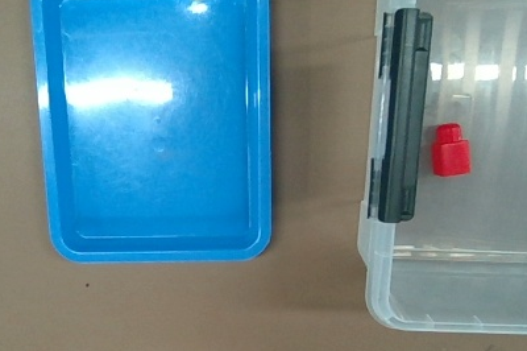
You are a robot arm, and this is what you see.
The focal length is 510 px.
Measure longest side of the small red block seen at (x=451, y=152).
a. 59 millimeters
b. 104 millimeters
a
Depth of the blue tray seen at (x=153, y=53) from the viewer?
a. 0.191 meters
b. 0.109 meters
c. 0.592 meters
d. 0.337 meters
c
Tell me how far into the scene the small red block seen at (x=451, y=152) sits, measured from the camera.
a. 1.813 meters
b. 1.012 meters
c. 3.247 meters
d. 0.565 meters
d
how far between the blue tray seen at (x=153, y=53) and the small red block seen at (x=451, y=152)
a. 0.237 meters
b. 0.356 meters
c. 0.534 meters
b
